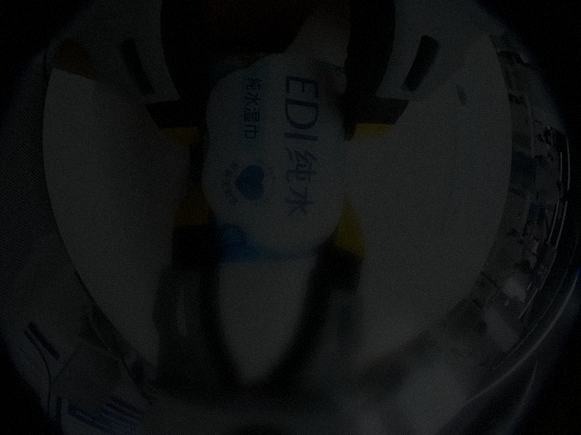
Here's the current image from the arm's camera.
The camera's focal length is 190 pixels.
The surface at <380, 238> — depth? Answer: 21.3 cm
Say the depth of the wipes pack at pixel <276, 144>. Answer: 8.4 cm
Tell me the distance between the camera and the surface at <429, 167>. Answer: 18.8 cm
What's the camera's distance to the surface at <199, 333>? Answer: 6.9 cm
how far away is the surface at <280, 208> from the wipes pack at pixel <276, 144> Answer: 3.1 cm
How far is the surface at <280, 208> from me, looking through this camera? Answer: 9.3 cm
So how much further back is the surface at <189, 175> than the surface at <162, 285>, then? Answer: 6.6 cm
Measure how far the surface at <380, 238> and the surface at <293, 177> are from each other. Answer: 17.3 cm
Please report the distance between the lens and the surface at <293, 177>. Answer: 9.0 cm
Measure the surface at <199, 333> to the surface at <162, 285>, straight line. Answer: 2.8 cm
